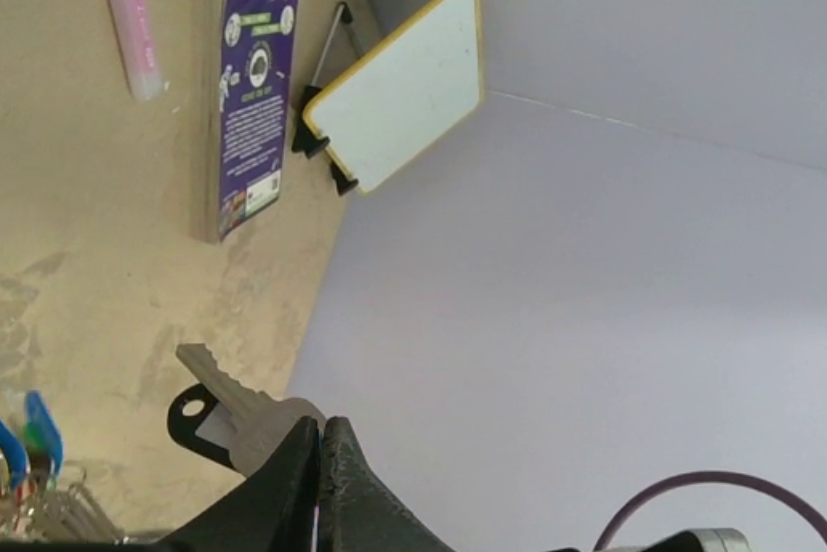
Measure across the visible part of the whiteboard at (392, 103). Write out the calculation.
Physical size ≈ 20.9 cm
Edges: (330, 155), (479, 33)
Size in the image = √((479 − 330)² + (155 − 33)²) = 193 px
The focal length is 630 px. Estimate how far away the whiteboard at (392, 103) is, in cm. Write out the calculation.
Distance from the camera = focal length × physical size ÷ size in the image = 630 × 20.9 ÷ 193 = 68.2 cm
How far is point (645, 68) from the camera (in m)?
0.698
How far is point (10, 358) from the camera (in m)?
0.384
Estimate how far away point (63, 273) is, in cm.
40.4
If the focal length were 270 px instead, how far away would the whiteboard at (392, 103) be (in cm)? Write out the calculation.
Distance from the camera = focal length × physical size ÷ size in the image = 270 × 20.9 ÷ 193 = 29.2 cm
